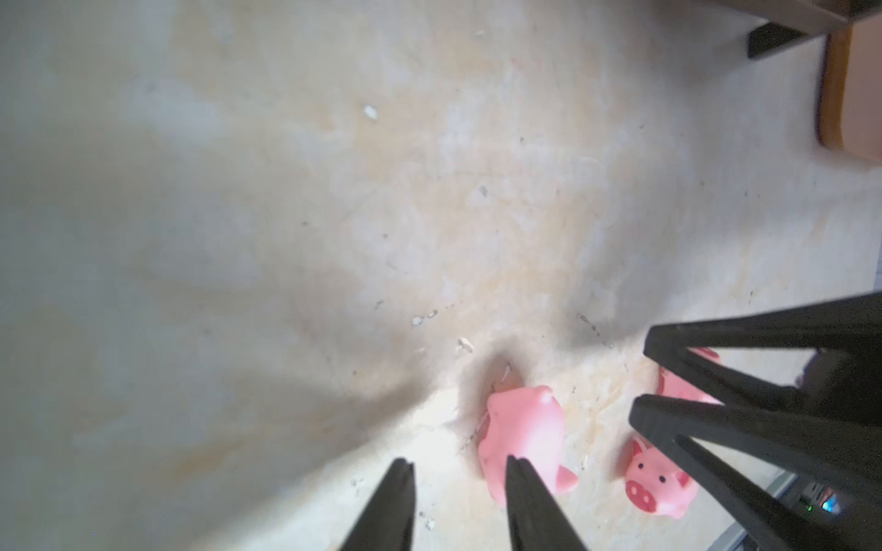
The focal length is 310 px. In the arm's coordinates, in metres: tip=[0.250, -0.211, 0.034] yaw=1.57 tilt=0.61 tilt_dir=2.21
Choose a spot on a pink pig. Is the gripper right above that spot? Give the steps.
Pink pig: at (520, 430)
Going straight down, the gripper lands at: (419, 426)
Offset right in the picture: about 0.029 m
Offset up in the picture: about 0.001 m
Picture right, in the arm's axes = (cos(yaw), sin(yaw)) = (cos(1.57), sin(1.57)) = (0.001, 1.000)
Picture up, in the arm's axes = (-sin(yaw), cos(yaw)) = (-1.000, 0.001)
Move = offset right * picture right + offset up * picture up = 0.029 * (0.001, 1.000) + 0.001 * (-1.000, 0.001) = (-0.001, 0.029) m
Target = tip + move = (0.250, -0.211) + (-0.001, 0.029) = (0.249, -0.182) m
Length of the move = sqrt((-0.001)^2 + 0.029^2) = 0.029 m
Lined up (within 0.02 m)? 0.029 >= 0.02, so no
